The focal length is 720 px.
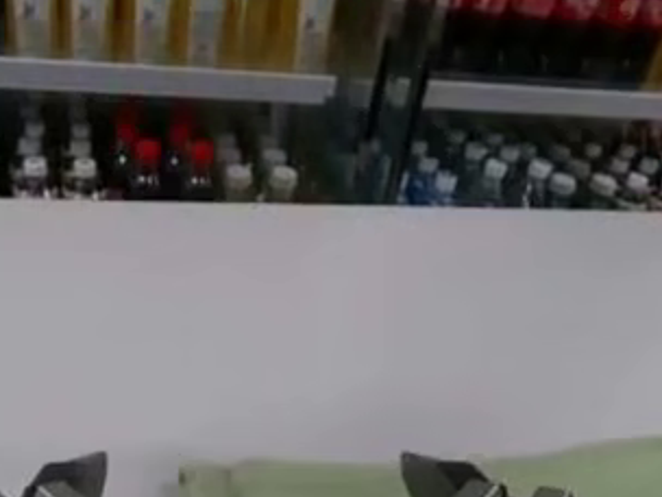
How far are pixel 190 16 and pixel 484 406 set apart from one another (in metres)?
0.72

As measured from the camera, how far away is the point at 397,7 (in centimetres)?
90.8

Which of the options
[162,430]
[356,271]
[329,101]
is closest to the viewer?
[162,430]

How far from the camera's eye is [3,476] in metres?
0.24

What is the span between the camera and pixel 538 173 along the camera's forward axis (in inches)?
47.62

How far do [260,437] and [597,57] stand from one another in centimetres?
103.9

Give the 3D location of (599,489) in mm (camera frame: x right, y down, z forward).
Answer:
(110, 101, 314)

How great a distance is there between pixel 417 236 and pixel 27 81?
60.3cm

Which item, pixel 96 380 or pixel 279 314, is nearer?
pixel 96 380

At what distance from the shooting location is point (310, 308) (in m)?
0.38

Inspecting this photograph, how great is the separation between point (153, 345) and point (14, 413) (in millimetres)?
75

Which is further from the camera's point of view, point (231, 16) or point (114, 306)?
point (231, 16)

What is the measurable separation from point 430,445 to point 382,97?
70.5 centimetres

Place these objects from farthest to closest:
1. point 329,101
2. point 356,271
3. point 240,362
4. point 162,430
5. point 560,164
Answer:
point 560,164
point 329,101
point 356,271
point 240,362
point 162,430

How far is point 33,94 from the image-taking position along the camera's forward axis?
3.509 feet

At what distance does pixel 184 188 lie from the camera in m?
0.99

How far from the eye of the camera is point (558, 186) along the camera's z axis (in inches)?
48.74

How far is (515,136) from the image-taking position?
1.38 metres

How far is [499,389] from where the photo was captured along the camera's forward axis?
0.36 m

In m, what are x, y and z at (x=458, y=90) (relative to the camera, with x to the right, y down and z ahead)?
(0.174, -0.221, 1.075)

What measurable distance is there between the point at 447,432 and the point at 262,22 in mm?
747

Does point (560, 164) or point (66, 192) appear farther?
point (560, 164)

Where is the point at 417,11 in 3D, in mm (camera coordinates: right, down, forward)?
(97, -280, 903)
